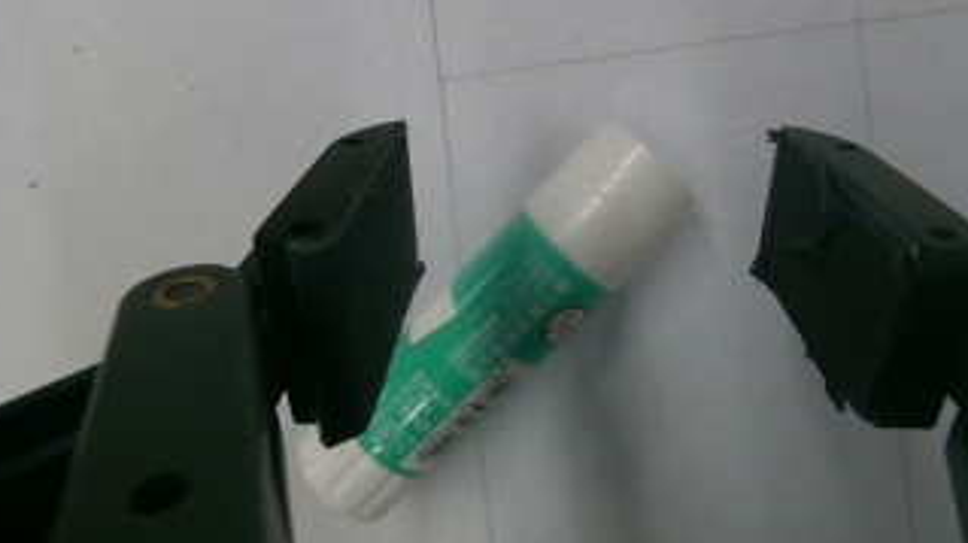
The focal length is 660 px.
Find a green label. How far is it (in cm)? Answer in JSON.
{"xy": [526, 295], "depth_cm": 12.9}
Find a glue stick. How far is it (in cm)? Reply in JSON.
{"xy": [605, 210], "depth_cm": 12.8}
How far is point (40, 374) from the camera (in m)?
0.168
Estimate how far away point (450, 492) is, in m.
0.157
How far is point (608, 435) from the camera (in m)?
0.151
